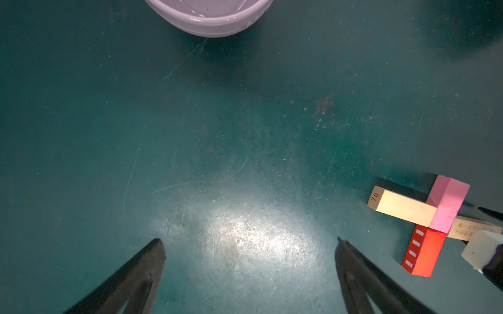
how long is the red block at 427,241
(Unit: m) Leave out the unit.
0.057
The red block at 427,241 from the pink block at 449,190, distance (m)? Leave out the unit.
0.061
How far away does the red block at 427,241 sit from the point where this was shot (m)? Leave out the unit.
0.207
